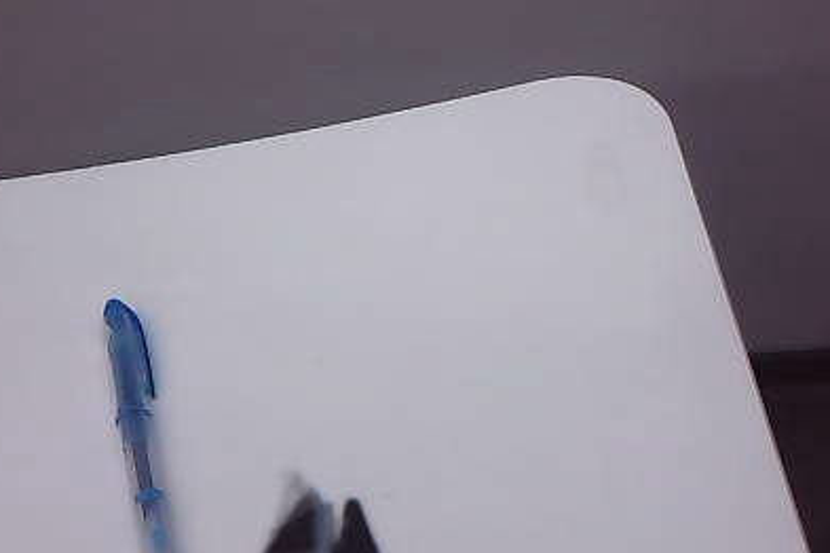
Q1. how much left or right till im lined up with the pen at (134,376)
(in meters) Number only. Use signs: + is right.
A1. -0.107

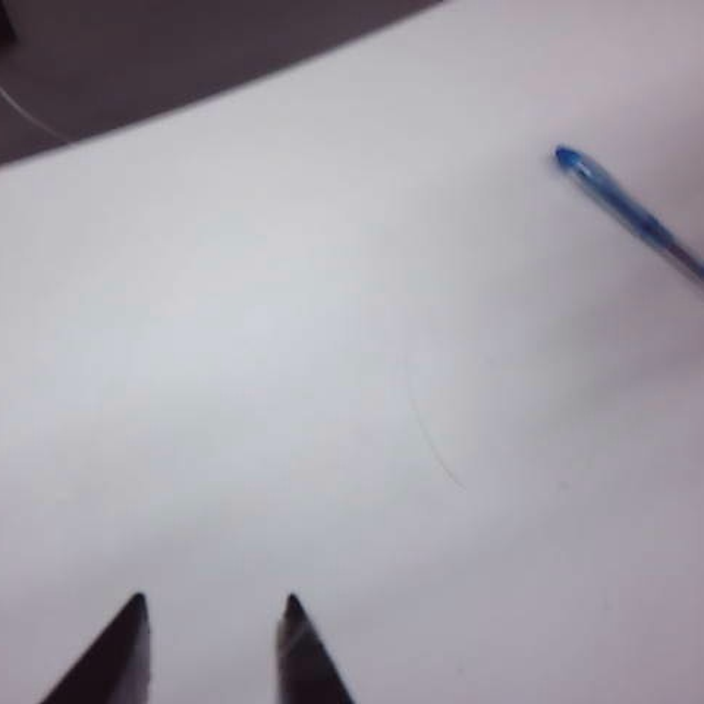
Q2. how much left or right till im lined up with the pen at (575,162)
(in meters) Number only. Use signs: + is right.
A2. 0.167

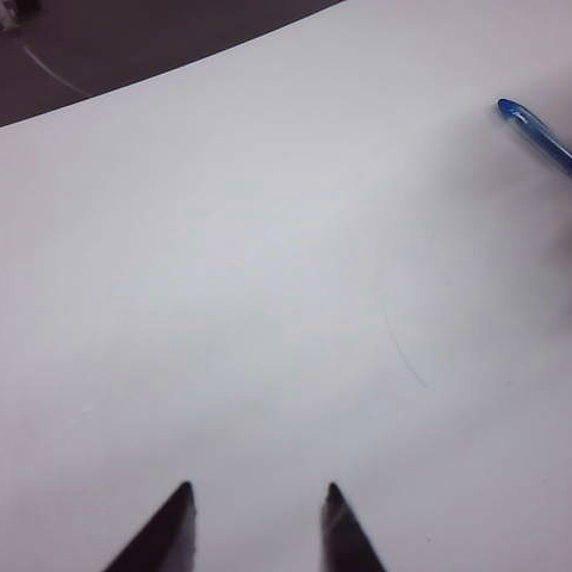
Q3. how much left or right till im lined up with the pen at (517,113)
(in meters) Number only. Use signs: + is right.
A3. 0.140

